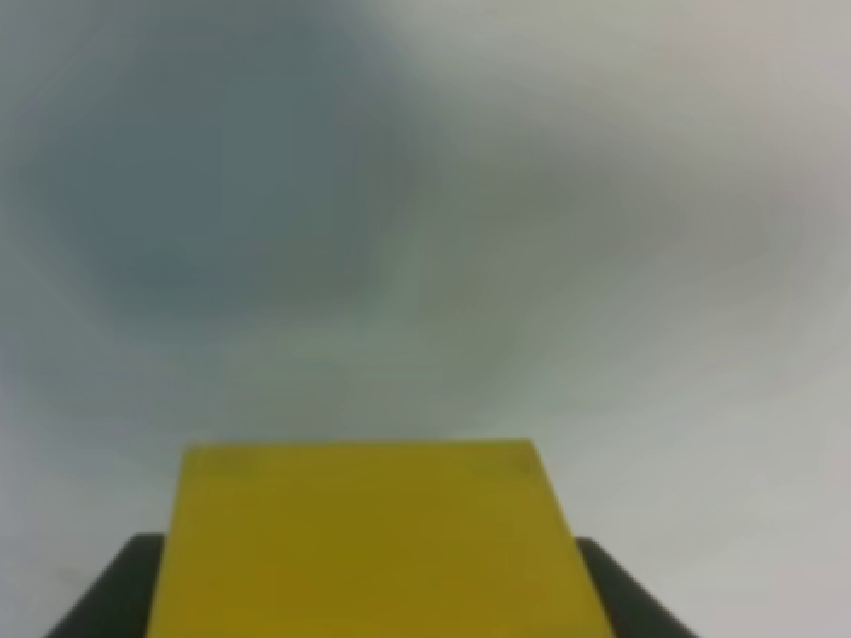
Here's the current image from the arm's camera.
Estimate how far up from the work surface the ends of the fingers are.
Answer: The drop is 1.5 in.
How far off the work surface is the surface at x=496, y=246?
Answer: It's 0.0 in up.
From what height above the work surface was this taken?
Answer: The camera is at 5.4 in.
